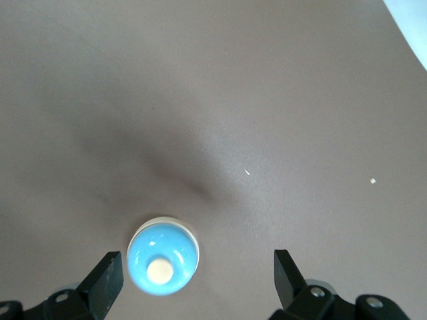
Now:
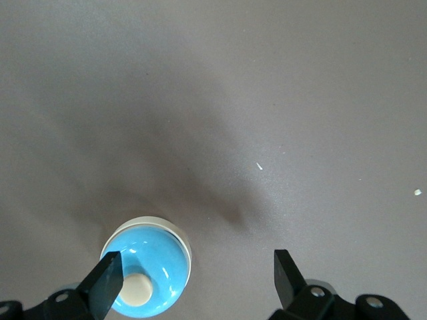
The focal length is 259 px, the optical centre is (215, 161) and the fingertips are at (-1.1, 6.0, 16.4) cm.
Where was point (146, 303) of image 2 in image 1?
[169, 280]
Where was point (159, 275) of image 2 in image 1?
[176, 259]
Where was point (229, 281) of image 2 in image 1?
[231, 263]
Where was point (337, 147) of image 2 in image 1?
[307, 151]
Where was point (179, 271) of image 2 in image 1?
[191, 256]
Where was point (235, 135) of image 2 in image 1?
[225, 149]
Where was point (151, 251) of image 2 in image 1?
[168, 242]
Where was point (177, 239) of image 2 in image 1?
[186, 231]
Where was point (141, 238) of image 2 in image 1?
[158, 233]
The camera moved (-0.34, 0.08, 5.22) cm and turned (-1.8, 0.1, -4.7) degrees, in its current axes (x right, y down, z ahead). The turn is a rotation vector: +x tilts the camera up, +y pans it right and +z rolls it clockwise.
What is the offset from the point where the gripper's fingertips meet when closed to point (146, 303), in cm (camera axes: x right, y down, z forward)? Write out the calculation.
Match in image 1: (169, 280)
Lens distortion: small
Without the rotation = (169, 280) rotated by (1.8, -0.1, 4.7) degrees = (160, 266)
Shift in y = 266 - 303 = -37 px
Pixels from centre = 266 - 161 = 105 px
Depth = (focal length * move down - pixels from centre * move ahead) / shift = (259 * 0.08 - 105 * 5.22) / (-37) = (20.72 - 548.1) / (-37) = -527.38 / (-37) = 14.3 cm
Right of the camera = (x - centre x) * depth / focal length = (146 - 215) * 14.3 / 259 = -3.8 cm
Down from the camera = (y - centre y) * depth / focal length = (303 - 161) * 14.3 / 259 = 7.8 cm
From the fingertips = (right, down, depth) - fingertips = (-3.8, 7.8, 14.3) - (-1.1, 6.0, 16.4) = (-2.7, 1.8, -2.1) cm
Between the fingers? maybe
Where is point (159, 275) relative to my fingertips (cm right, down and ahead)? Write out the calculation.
Match in image 1: (176, 259)
Lens distortion: small
Without the rotation = (176, 259) rotated by (1.8, -0.1, 4.7) degrees = (168, 246)
Shift in y = 246 - 275 = -29 px
Pixels from centre = 246 - 161 = 85 px
Depth = (focal length * move down - pixels from centre * move ahead) / shift = (259 * 0.08 - 85 * 5.22) / (-29) = (20.72 - 443.7) / (-29) = -422.98 / (-29) = 14.6 cm
Right of the camera = (x - centre x) * depth / focal length = (159 - 215) * 14.6 / 259 = -3.2 cm
Down from the camera = (y - centre y) * depth / focal length = (275 - 161) * 14.6 / 259 = 6.4 cm
From the fingertips = (right, down, depth) - fingertips = (-3.2, 6.4, 14.6) - (-1.1, 6.0, 16.4) = (-2.1, 0.4, -1.8) cm
Between the fingers? maybe
